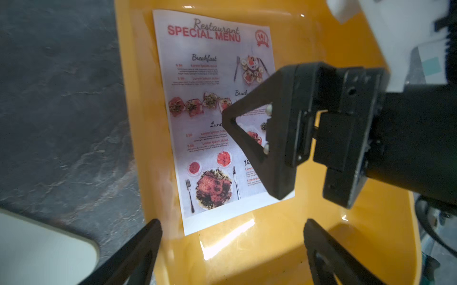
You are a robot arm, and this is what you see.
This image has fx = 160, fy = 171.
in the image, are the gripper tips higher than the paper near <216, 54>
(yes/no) No.
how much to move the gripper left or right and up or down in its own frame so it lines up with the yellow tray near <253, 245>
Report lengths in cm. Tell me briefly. Shift 2.7 cm right and 10.3 cm down.
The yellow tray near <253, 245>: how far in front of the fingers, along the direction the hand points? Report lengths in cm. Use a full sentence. Along where the gripper points, the separation between its tips and the yellow tray near <253, 245> is 5.2 cm.
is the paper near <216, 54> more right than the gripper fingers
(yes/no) No.
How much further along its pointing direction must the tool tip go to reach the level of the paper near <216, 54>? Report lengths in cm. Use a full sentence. The axial distance from the jaws to the paper near <216, 54> is 14.3 cm.
